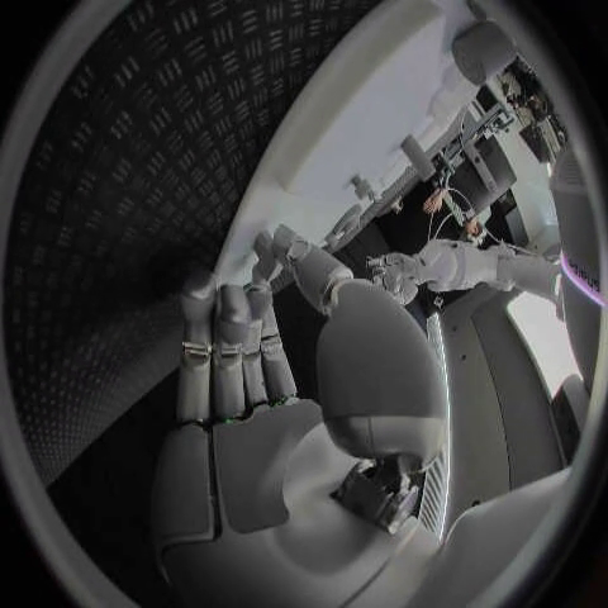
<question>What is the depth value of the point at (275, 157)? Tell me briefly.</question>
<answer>Maybe 6.3 cm.</answer>
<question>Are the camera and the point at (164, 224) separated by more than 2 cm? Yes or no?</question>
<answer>yes</answer>
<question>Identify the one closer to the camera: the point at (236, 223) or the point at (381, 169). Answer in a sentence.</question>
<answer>The point at (236, 223) is the nearer one.</answer>
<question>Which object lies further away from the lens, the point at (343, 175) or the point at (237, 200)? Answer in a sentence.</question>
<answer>The point at (343, 175) is more distant.</answer>
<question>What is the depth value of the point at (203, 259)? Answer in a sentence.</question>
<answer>I'd say 9.0 cm.</answer>
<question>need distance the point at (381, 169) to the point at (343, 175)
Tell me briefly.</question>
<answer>8.8 cm</answer>
